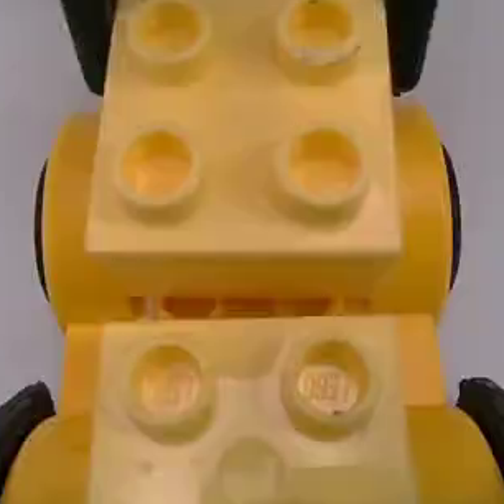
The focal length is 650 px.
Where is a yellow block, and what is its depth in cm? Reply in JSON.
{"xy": [244, 177], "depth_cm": 6.6}
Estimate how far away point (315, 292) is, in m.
0.070
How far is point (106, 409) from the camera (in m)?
0.063
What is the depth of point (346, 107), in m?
0.069
